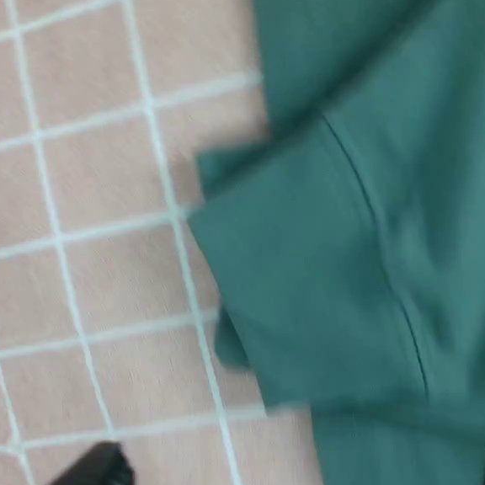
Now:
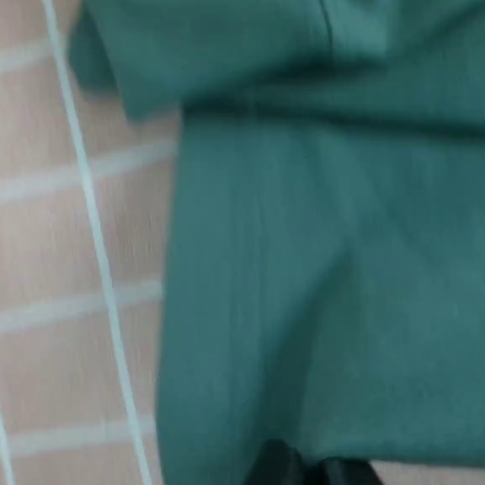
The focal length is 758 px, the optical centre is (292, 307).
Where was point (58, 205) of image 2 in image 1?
[202, 443]
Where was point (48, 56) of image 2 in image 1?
[190, 324]
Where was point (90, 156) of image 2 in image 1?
[226, 408]
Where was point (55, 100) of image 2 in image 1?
[197, 364]
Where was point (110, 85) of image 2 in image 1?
[245, 367]
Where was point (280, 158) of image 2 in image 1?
[382, 435]
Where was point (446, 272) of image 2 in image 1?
out of view
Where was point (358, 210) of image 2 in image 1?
[444, 480]
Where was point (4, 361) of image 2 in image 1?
out of view
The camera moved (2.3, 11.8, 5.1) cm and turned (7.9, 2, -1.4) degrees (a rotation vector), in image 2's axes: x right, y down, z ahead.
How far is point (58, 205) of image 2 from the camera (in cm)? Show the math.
In image 1: (202, 443)
Lens distortion: small
With the camera's turn undone = (202, 443) rotated by (-7.9, -2, 1.4) degrees = (167, 553)
Parallax in y = 553 − 205 = 348 px
Pixels from centre = 553 − 307 = 246 px
Depth = (focal length × move down − pixels from centre × move ahead) / parallax = (758 × 11.8 − 246 × 5.1) / 348 = (8944.4 − 1254.6) / 348 = 7689.8 / 348 = 22.1 cm
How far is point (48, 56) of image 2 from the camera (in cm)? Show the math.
In image 1: (190, 324)
Lens distortion: small
With the camera's turn undone = (190, 324) rotated by (-7.9, -2, 1.4) degrees = (160, 427)
Parallax in y = 427 − 56 = 371 px
Pixels from centre = 427 − 307 = 120 px
Depth = (focal length × move down − pixels from centre × move ahead) / parallax = (758 × 11.8 − 120 × 5.1) / 371 = (8944.4 − 612) / 371 = 8332.4 / 371 = 22.5 cm
